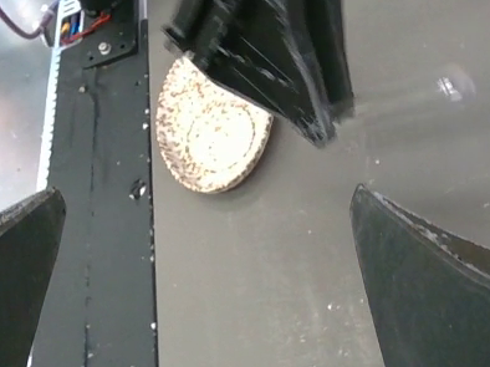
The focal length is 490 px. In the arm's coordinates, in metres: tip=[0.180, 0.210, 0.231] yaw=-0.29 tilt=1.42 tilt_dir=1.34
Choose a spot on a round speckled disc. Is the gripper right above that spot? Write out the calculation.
Round speckled disc: at (212, 134)
Where the gripper would land: (330, 321)
Offset right in the picture ≈ -0.084 m
Offset up in the picture ≈ 0.162 m
Picture right, in the arm's axes = (cos(yaw), sin(yaw)) = (cos(-0.29), sin(-0.29)) = (0.958, -0.286)
Picture up, in the arm's axes = (-sin(yaw), cos(yaw)) = (0.286, 0.958)
Move = offset right * picture right + offset up * picture up = -0.084 * (0.958, -0.286) + 0.162 * (0.286, 0.958) = (-0.034, 0.179) m
Target = tip + move = (0.180, 0.210) + (-0.034, 0.179) = (0.146, 0.389) m
Length of the move = sqrt((-0.034)^2 + 0.179^2) = 0.182 m
Lined up (within 0.02 m)? 0.182 >= 0.02, so no
